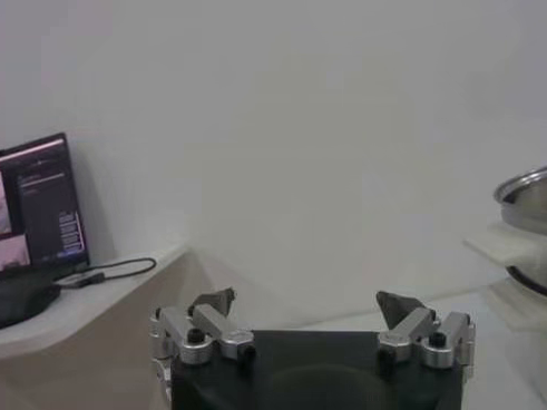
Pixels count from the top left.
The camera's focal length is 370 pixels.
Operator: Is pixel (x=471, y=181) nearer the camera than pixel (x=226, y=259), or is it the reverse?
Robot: pixel (x=471, y=181)
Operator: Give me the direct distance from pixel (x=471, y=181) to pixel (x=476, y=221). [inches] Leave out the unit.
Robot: 2.7
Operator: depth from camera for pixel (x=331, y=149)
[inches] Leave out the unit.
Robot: 24.8
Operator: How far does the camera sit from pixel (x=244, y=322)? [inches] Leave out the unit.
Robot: 27.5
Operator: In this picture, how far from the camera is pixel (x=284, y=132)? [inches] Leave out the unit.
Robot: 25.3
